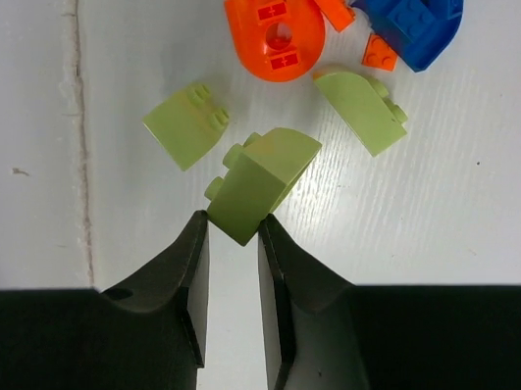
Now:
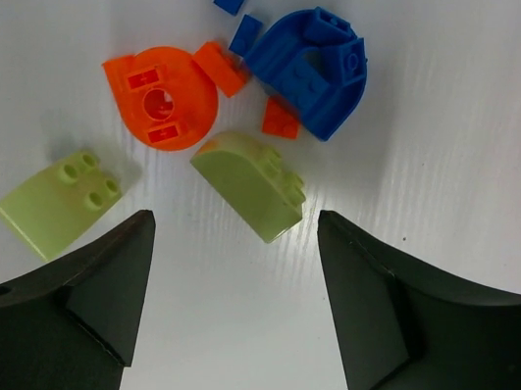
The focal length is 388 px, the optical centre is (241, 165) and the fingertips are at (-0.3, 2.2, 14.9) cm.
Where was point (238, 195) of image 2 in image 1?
[353, 112]
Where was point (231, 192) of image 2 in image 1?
[347, 109]
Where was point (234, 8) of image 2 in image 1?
out of view
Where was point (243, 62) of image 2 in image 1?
out of view
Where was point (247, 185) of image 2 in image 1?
[362, 103]
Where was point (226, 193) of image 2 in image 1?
[342, 110]
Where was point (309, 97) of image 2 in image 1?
[419, 28]
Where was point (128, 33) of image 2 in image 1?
out of view
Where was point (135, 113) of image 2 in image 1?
[257, 43]
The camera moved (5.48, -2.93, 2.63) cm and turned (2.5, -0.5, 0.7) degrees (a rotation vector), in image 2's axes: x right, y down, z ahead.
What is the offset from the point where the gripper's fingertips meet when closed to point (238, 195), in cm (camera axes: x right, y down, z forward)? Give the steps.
Match in image 1: (353, 112)
Lens distortion: small
With the camera's turn undone = (353, 112) rotated by (-2.5, 0.5, -0.7) degrees = (356, 128)
Disparity in x = 356 - 238 = 118 px
Pixels from centre = 356 - 241 = 115 px
Depth = (focal length * move right - pixels from centre * move ahead) / disparity = (388 * 5.48 - 115 * 2.63) / 118 = (2126.24 - 302.45) / 118 = 1823.79 / 118 = 15.5 cm
Right of the camera = (x - centre x) * depth / focal length = (238 - 241) * 15.5 / 388 = -0.1 cm
Down from the camera = (y - centre y) * depth / focal length = (195 - 165) * 15.5 / 388 = 1.2 cm
From the fingertips = (right, down, depth) - fingertips = (-0.1, 1.2, 15.5) - (-0.3, 2.2, 14.9) = (0.2, -1.0, 0.6) cm
Between the fingers? maybe
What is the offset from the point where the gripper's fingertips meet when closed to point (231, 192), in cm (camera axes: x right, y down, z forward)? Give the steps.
Match in image 1: (347, 109)
Lens distortion: small
With the camera's turn undone = (347, 109) rotated by (-2.5, 0.5, -0.7) degrees = (349, 125)
Disparity in x = 349 - 231 = 118 px
Pixels from centre = 349 - 241 = 108 px
Depth = (focal length * move right - pixels from centre * move ahead) / disparity = (388 * 5.48 - 108 * 2.63) / 118 = (2126.24 - 284.04) / 118 = 1842.2 / 118 = 15.6 cm
Right of the camera = (x - centre x) * depth / focal length = (231 - 241) * 15.6 / 388 = -0.4 cm
Down from the camera = (y - centre y) * depth / focal length = (192 - 165) * 15.6 / 388 = 1.1 cm
From the fingertips = (right, down, depth) - fingertips = (-0.4, 1.1, 15.6) - (-0.3, 2.2, 14.9) = (-0.1, -1.1, 0.7) cm
Between the fingers? maybe
